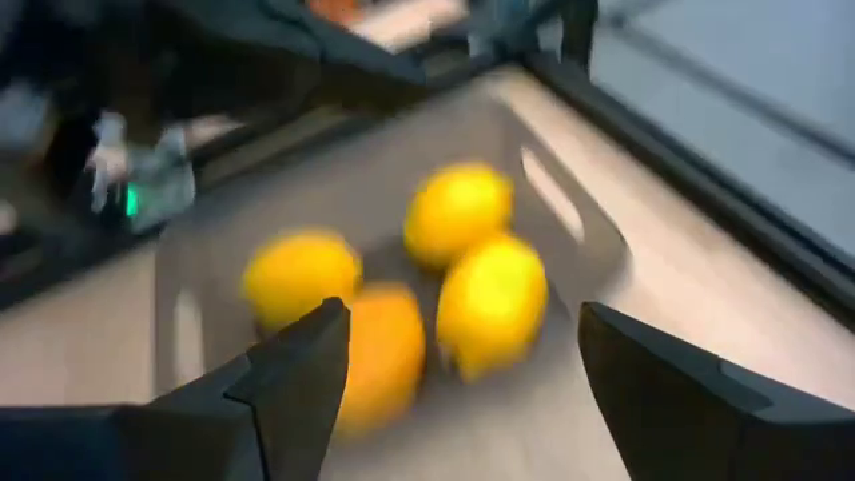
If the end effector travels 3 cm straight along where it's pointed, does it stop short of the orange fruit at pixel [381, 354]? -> yes
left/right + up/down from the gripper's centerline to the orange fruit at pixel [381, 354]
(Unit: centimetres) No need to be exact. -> left 3 cm, then down 5 cm
